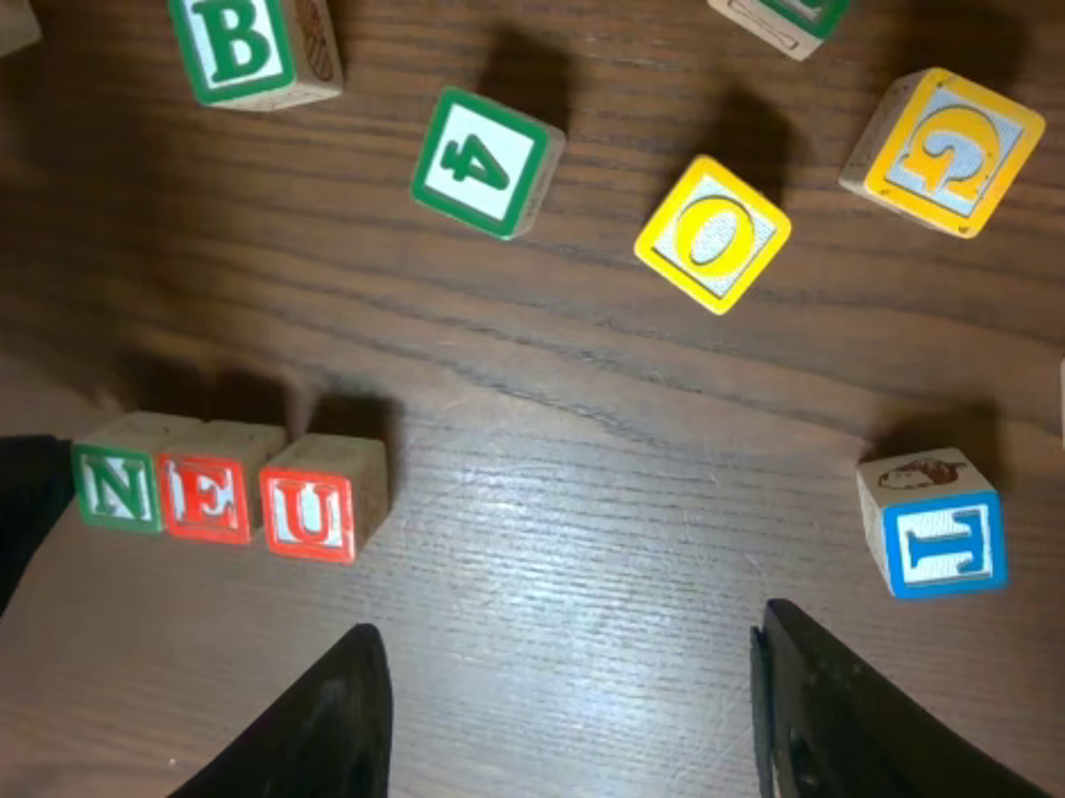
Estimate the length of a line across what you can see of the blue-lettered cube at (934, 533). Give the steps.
Physical size ≈ 4.0 cm
Opposite edges: (923, 454), (943, 595)
Size in pixels = √((943 − 923)² + (595 − 454)²) = 142 px
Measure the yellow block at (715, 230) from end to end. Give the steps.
Physical size ≈ 2.9 cm
Opposite edges: (676, 284), (748, 188)
Size in pixels = √((748 − 676)² + (284 − 188)²) = 120 px
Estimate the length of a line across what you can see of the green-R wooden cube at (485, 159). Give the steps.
Physical size ≈ 3.0 cm
Opposite edges: (462, 220), (506, 109)
Size in pixels = √((506 − 462)² + (220 − 109)²) = 119 px
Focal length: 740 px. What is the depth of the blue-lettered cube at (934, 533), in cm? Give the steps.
Distance = focal length × physical size ÷ size in pixels = 740 × 4.0 ÷ 142 = 20.8 cm
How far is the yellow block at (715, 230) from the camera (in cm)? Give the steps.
Distance = focal length × physical size ÷ size in pixels = 740 × 2.9 ÷ 120 = 17.9 cm
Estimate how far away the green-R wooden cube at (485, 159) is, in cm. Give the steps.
Distance = focal length × physical size ÷ size in pixels = 740 × 3.0 ÷ 119 = 18.7 cm
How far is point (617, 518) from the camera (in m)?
0.246
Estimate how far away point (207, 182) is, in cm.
23.2
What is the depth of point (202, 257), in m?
0.240
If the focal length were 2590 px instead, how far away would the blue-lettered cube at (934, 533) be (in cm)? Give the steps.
Distance = focal length × physical size ÷ size in pixels = 2590 × 4.0 ÷ 142 = 73.0 cm
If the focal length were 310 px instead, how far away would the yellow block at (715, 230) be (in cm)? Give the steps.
Distance = focal length × physical size ÷ size in pixels = 310 × 2.9 ÷ 120 = 7.5 cm
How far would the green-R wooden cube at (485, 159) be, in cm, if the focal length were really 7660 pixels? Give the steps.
Distance = focal length × physical size ÷ size in pixels = 7660 × 3.0 ÷ 119 = 193.1 cm
